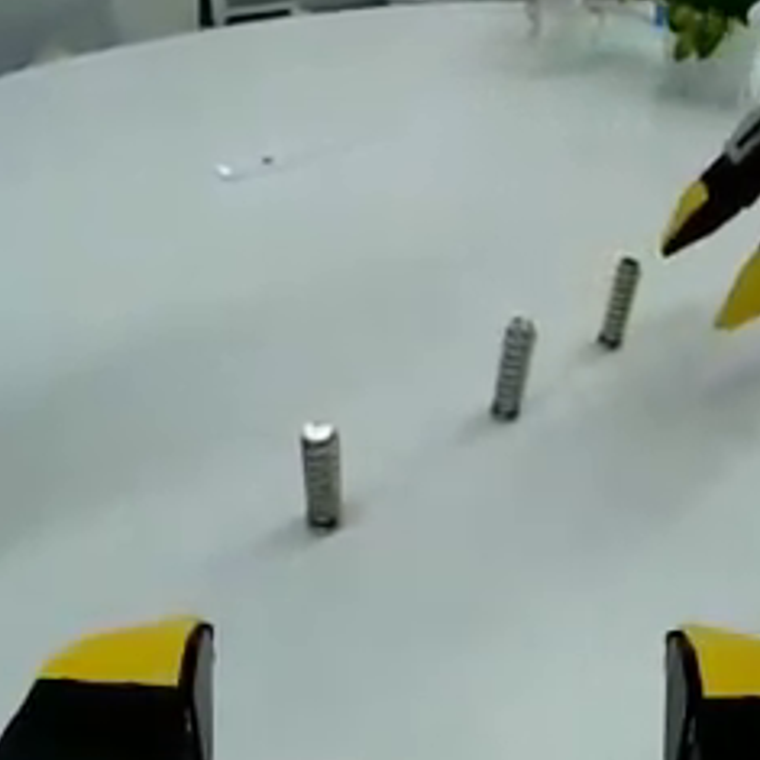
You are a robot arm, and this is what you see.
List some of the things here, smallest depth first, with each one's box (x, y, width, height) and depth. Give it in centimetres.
- silver cylindrical battery: [301, 424, 42, 106]; 25.6 cm
- silver cylindrical battery: [492, 317, 45, 103]; 32.6 cm
- silver cylindrical battery: [598, 255, 42, 94]; 39.6 cm

